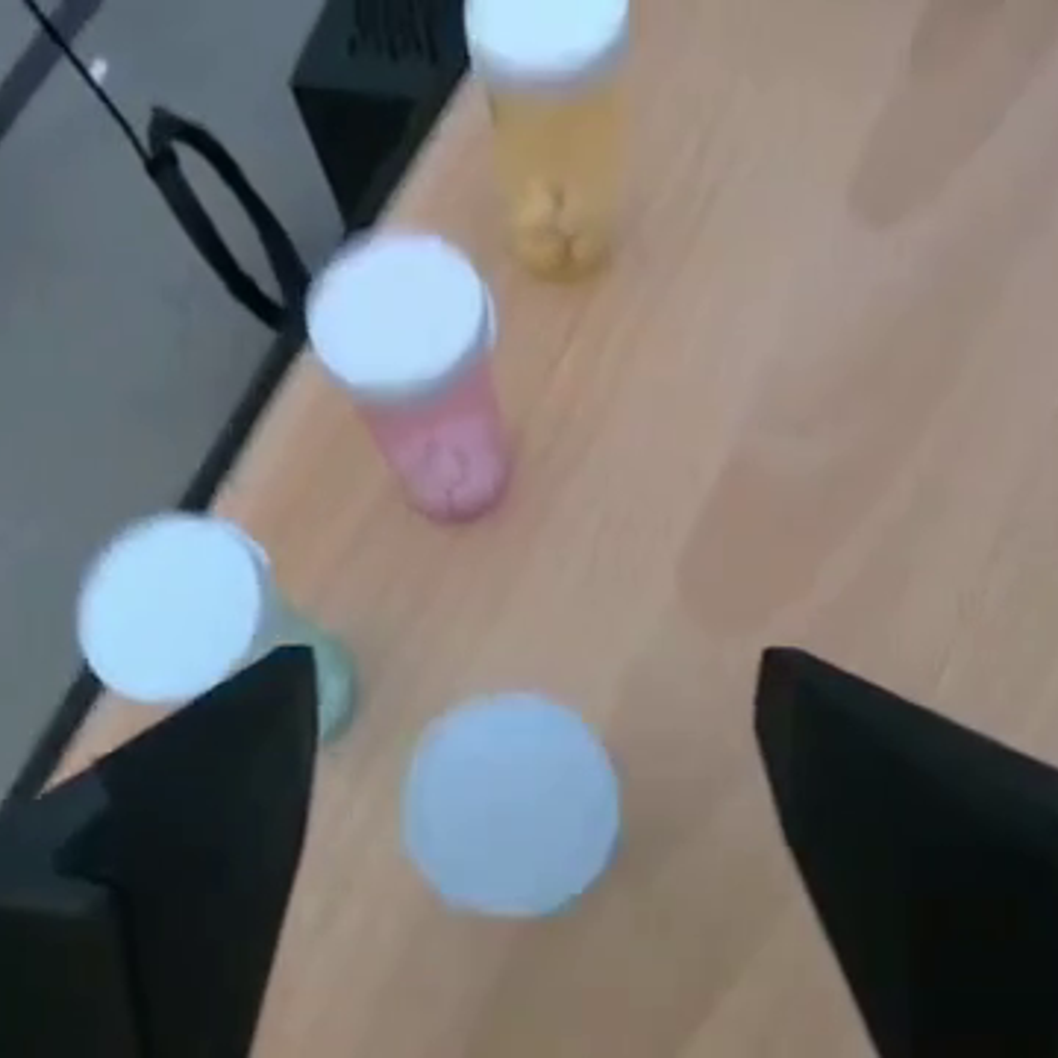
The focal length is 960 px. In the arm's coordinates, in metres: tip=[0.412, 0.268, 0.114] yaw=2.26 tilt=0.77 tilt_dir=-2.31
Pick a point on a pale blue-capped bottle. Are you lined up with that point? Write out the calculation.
Pale blue-capped bottle: pixel (506, 800)
Going straight down, the gripper lands at: (539, 713)
Error right in the picture ≈ -0.005 m
Error up in the picture ≈ -0.010 m
Picture right, in the arm's axes = (cos(yaw), sin(yaw)) = (cos(2.26), sin(2.26)) = (-0.636, 0.772)
Picture up, in the arm's axes = (-sin(yaw), cos(yaw)) = (-0.772, -0.636)
Move = error right × picture right + error up × picture up = -0.005 × (-0.636, 0.772) + (-0.010) × (-0.772, -0.636) = (0.011, 0.003) m
Goal = tip + move = (0.412, 0.268) + (0.011, 0.003) = (0.423, 0.271) m
Length of the move = √(0.011² + 0.003²) = 0.011 m
Lined up (within 0.02 m)? 0.011 < 0.02, so yes
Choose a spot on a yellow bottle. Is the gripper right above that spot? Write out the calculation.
Yellow bottle: pixel (551, 133)
Going straight down, the gripper lands at: (539, 713)
Error right in the picture ≈ 0.004 m
Error up in the picture ≈ 0.103 m
Picture right, in the arm's axes = (cos(yaw), sin(yaw)) = (cos(2.26), sin(2.26)) = (-0.636, 0.772)
Picture up, in the arm's axes = (-sin(yaw), cos(yaw)) = (-0.772, -0.636)
Move = error right × picture right + error up × picture up = 0.004 × (-0.636, 0.772) + 0.103 × (-0.772, -0.636) = (-0.082, -0.062) m
Goal = tip + move = (0.412, 0.268) + (-0.082, -0.062) = (0.330, 0.206) m
Length of the move = √((-0.082)² + (-0.062)²) = 0.103 m
Lined up (within 0.02 m)? 0.103 ≥ 0.02, so no
